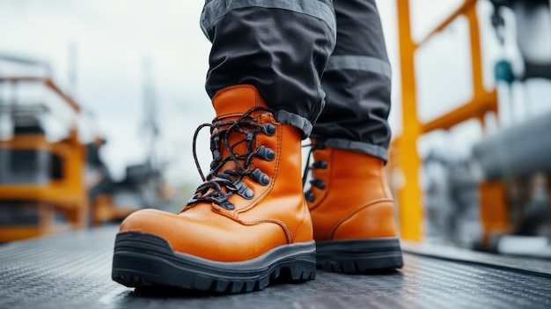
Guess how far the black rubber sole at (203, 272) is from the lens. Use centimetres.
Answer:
87.2 centimetres.
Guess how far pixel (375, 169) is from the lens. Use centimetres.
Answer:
119.3 centimetres.
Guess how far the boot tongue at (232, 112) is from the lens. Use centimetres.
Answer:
98.6 centimetres.
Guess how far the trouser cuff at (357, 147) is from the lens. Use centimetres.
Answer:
117.3 centimetres.
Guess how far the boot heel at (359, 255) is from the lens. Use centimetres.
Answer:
114.2 centimetres.
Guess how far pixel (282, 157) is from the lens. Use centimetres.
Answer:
101.0 centimetres.
